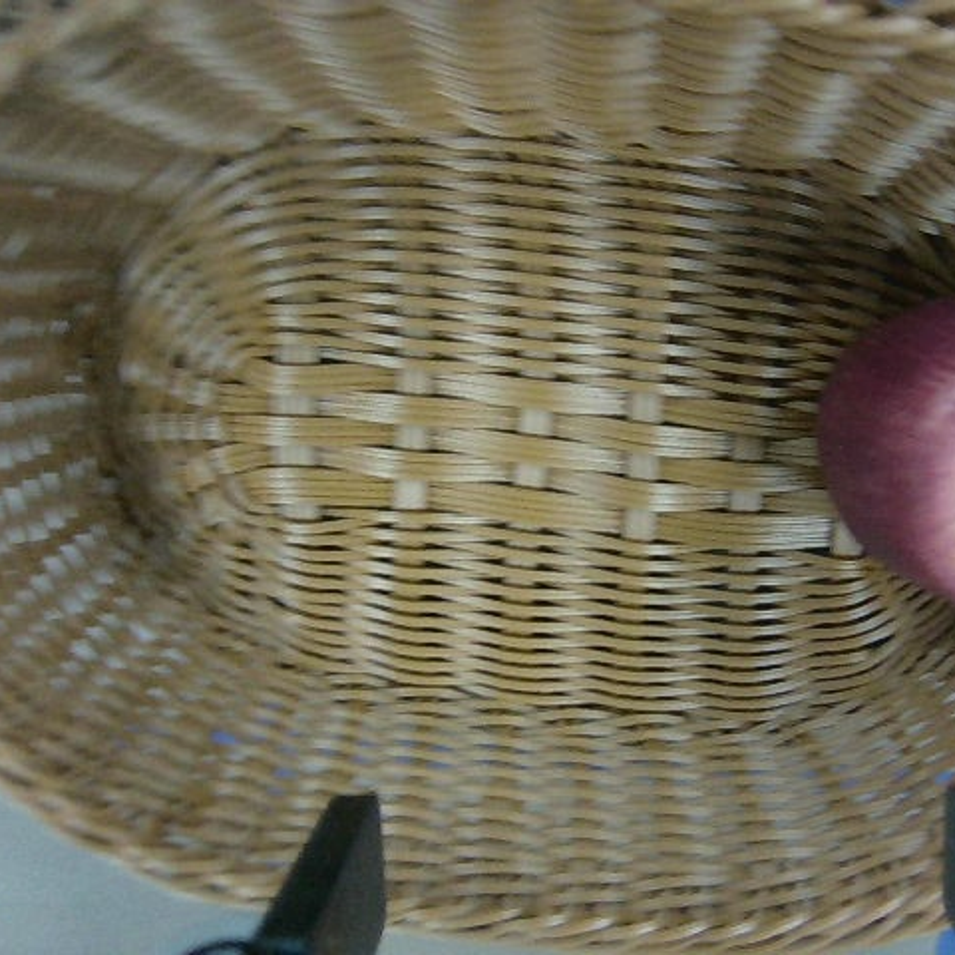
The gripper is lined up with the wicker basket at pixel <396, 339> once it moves 6 cm left and 8 cm up.
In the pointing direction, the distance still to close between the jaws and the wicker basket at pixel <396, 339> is 10 cm.
